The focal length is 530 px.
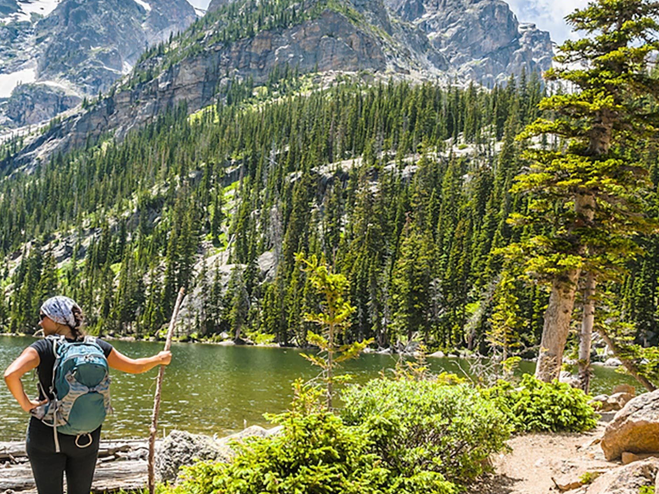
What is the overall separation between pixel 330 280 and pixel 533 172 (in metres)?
7.99

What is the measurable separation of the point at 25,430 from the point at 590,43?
2632 cm

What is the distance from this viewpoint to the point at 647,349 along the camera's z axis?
15.0 meters

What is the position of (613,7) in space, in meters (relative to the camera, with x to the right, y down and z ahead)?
(7.66, -6.43, 14.94)

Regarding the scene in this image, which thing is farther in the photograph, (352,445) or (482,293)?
(482,293)

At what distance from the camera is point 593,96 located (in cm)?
1490

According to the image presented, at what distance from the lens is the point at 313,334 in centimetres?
1441

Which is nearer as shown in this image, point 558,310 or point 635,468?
point 635,468

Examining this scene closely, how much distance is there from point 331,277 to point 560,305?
638 centimetres

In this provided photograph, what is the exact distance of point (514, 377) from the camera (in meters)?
19.3

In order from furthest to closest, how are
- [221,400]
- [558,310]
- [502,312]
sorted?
[502,312] → [221,400] → [558,310]

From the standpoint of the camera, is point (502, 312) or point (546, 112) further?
point (502, 312)

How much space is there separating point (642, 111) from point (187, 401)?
2761 centimetres

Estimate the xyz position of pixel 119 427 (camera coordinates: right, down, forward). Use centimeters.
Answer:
(-944, 815, 2302)

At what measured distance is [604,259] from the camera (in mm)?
14184

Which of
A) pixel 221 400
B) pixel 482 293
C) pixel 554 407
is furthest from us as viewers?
pixel 482 293

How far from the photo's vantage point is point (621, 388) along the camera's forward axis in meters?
16.5

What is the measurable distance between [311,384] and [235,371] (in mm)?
37489

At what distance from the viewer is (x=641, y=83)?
14520 millimetres

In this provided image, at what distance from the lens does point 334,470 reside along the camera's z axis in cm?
603

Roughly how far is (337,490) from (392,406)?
6.58ft

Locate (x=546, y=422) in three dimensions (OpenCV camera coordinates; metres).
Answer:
(5.04, 4.10, 12.20)

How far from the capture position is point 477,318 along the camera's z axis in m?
73.6
